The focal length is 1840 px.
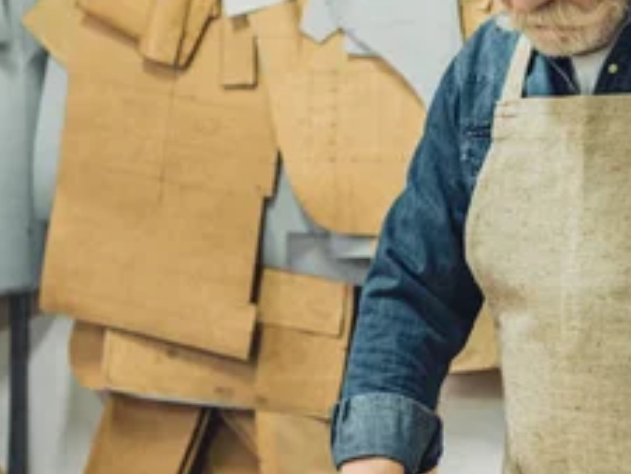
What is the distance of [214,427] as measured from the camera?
3.50 m

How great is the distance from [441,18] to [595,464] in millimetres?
1189

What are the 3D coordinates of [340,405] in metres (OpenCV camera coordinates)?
(0.03, 0.19, 2.09)

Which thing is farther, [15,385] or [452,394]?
[15,385]

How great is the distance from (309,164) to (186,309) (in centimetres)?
38

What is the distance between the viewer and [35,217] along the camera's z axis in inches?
142

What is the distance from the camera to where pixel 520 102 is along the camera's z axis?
2.09 meters

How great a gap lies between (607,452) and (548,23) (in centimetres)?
48

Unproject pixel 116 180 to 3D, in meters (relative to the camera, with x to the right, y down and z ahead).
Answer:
(-0.37, -0.10, 3.44)

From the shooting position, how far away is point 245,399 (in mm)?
3376

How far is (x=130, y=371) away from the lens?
136 inches

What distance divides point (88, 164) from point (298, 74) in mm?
484

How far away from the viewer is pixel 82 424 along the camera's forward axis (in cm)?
367

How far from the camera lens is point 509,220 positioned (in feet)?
6.81

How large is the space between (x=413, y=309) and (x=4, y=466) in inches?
73.2

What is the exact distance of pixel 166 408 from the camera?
138 inches

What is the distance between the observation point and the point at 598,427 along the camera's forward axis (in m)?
2.03

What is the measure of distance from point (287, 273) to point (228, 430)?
0.36 metres

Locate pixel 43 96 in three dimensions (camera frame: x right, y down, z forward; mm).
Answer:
(-525, -271, 3563)

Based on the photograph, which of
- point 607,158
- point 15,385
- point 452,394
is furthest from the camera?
point 15,385

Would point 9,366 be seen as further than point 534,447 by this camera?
Yes

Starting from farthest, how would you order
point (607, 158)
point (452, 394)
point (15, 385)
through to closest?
point (15, 385) → point (452, 394) → point (607, 158)
